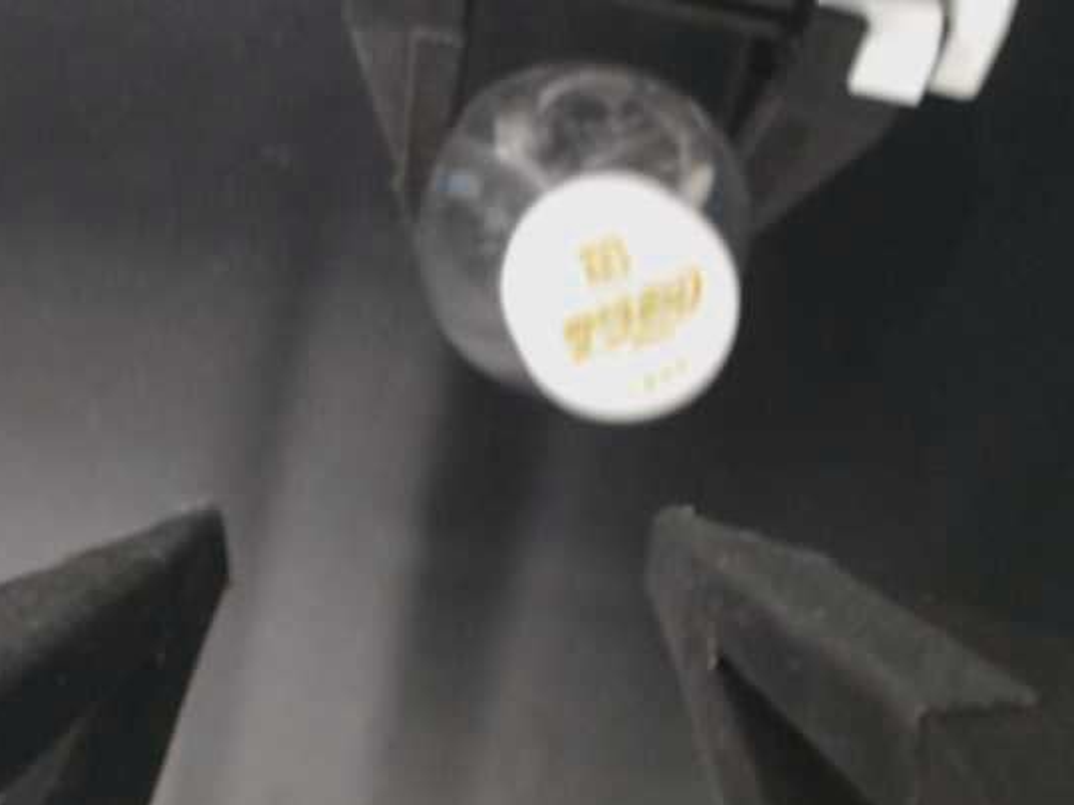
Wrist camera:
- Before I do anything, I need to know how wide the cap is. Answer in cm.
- 3.2 cm
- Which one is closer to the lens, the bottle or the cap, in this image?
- the cap
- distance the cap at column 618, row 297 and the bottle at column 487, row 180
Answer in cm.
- 7.1 cm
